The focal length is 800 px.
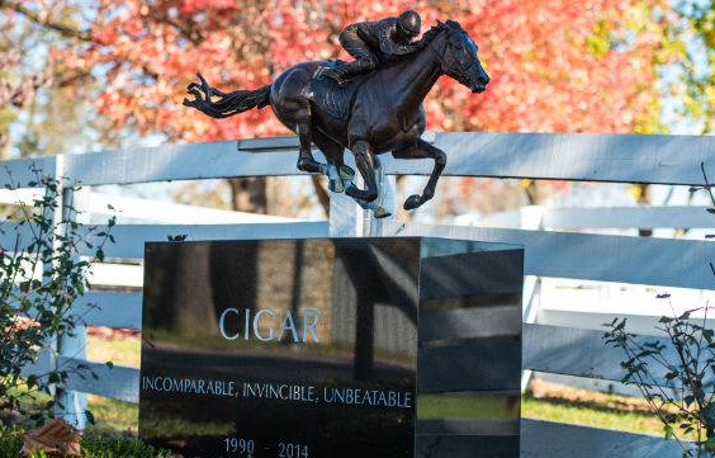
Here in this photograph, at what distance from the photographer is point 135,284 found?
8.66 meters

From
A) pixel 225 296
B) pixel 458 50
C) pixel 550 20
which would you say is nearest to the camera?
pixel 458 50

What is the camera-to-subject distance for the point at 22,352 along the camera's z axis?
16.4ft

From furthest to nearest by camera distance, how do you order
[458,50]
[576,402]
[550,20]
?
[550,20]
[576,402]
[458,50]

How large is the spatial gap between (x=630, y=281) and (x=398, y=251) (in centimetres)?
166

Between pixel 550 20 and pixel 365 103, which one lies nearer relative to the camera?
pixel 365 103

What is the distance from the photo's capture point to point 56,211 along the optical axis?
667 cm

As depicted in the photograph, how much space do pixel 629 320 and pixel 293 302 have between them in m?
4.81

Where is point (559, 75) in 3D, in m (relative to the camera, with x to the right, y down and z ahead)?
(2.96, -2.25, 11.75)

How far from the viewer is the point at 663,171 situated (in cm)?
452

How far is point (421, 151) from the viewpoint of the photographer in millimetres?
4152

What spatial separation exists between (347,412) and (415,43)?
183 centimetres

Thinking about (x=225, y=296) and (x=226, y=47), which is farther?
(x=226, y=47)

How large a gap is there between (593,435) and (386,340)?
5.38 feet

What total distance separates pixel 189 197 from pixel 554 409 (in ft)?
50.7

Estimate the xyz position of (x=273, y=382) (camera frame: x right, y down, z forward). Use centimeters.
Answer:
(-44, 80, 419)

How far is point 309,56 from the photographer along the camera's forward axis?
32.5 ft

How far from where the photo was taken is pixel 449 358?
3.79 meters

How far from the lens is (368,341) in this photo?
3866mm

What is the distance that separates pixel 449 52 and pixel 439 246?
910 millimetres

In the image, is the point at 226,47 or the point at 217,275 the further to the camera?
the point at 226,47

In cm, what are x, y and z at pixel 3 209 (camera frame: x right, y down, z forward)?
(-730, -39, 1667)

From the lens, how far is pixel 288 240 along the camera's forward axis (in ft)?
14.0
